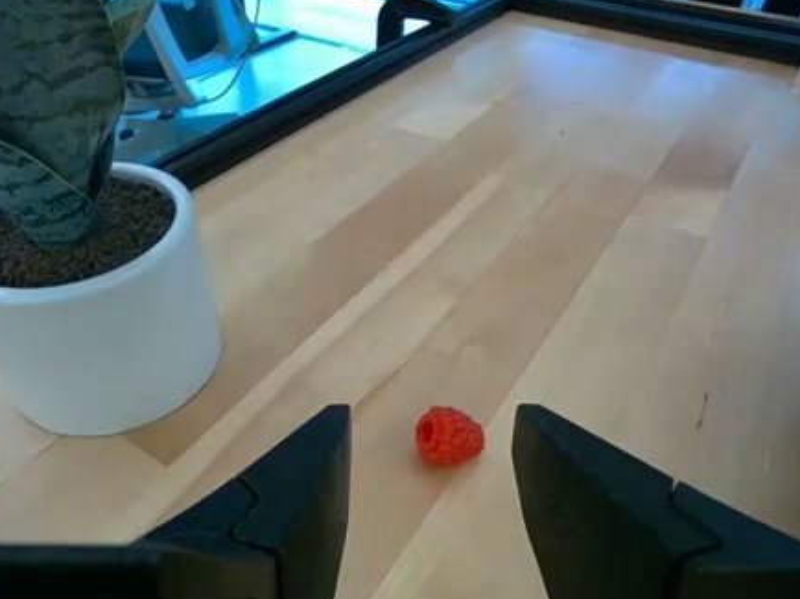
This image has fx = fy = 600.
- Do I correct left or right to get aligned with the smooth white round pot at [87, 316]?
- Left.
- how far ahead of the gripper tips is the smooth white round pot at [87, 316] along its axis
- ~9cm.
